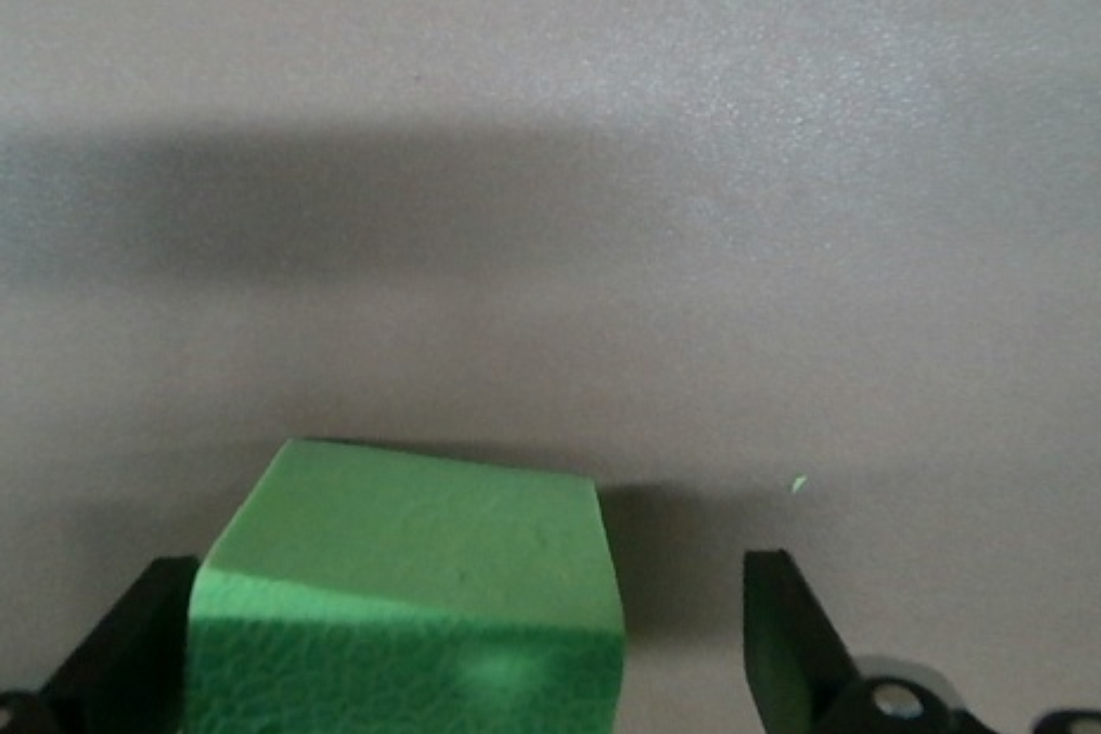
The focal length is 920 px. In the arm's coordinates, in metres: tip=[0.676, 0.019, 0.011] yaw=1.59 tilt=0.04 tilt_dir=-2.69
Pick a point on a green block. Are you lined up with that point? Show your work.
Green block: at (408, 642)
Where the gripper would land: (475, 564)
Gap right in the picture ≈ -0.006 m
Gap up in the picture ≈ 0.007 m, ignoring height (the point only appears below the landing spot because of the viewpoint)
Picture right, in the arm's axes = (cos(yaw), sin(yaw)) = (cos(1.59), sin(1.59)) = (-0.019, 1.000)
Picture up, in the arm's axes = (-sin(yaw), cos(yaw)) = (-1.000, -0.019)
Move = gap right · picture right + gap up · picture up = -0.006 · (-0.019, 1.000) + 0.007 · (-1.000, -0.019) = (-0.007, -0.006) m
New position = tip + move = (0.676, 0.019) + (-0.007, -0.006) = (0.669, 0.013) m
Distance to move = √((-0.007)² + (-0.006)²) = 0.009 m
Lined up (within 0.02 m)? 0.009 < 0.02, so yes
